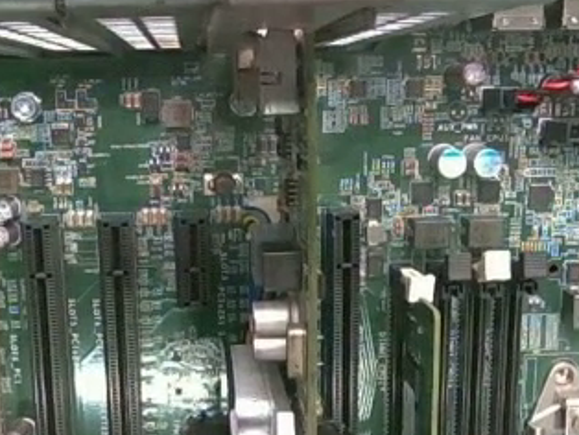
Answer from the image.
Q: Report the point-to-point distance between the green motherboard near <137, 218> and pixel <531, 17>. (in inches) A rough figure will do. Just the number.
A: 5
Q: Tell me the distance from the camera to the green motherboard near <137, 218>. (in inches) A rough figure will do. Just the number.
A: 8
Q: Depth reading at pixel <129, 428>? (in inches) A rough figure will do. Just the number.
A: 8
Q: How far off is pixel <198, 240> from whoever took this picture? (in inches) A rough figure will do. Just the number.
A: 8
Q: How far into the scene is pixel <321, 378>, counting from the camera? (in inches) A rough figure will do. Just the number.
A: 8
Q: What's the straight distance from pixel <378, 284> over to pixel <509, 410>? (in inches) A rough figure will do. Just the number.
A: 2
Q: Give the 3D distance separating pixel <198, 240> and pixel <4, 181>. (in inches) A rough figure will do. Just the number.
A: 2
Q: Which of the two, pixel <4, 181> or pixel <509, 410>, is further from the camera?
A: pixel <509, 410>
